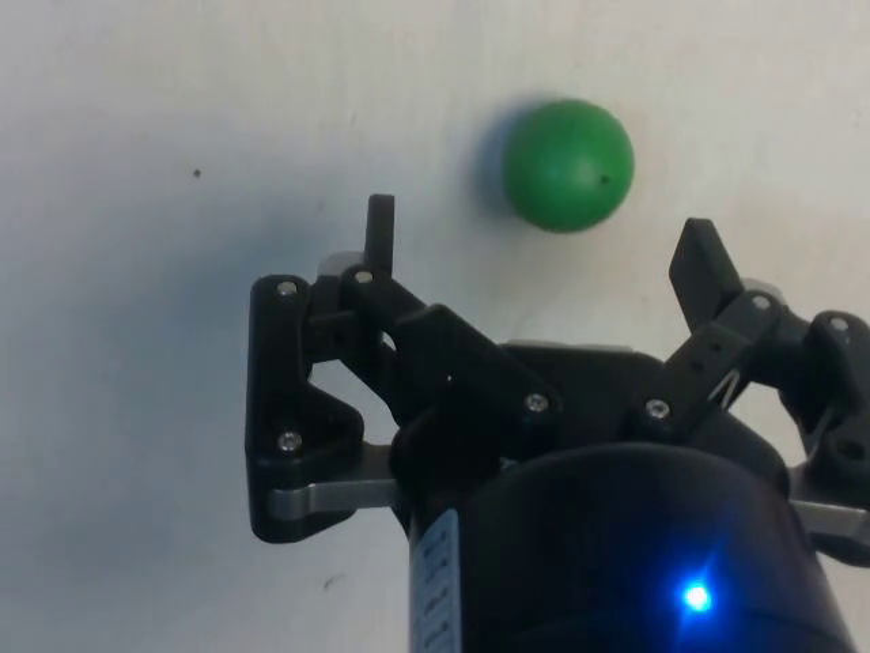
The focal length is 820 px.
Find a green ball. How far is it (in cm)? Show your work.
Location: (570, 166)
Endpoints: (567, 99), (567, 231)
Span in the image = 231 - 99 = 132 px
Physical span ≈ 4.1 cm
Depth = focal length * physical span / span in the image = 820 * 4.1 / 132 = 25.5 cm
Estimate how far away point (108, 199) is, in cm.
28.4
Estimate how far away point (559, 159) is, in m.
0.254
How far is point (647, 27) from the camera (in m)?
0.269
